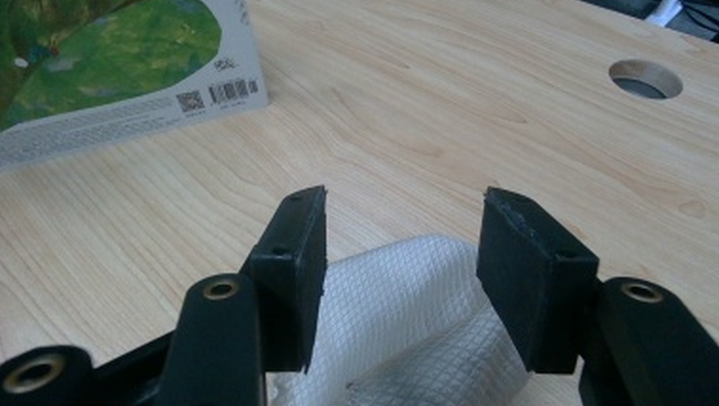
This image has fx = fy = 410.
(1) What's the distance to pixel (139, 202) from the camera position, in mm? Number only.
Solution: 239
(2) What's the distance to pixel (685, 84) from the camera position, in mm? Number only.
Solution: 296
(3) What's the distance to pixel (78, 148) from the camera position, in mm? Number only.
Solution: 268
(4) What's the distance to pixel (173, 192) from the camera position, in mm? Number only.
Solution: 242
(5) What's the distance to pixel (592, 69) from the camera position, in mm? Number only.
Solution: 310
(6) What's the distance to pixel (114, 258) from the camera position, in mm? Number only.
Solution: 215
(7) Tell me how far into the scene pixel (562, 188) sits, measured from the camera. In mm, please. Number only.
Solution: 237
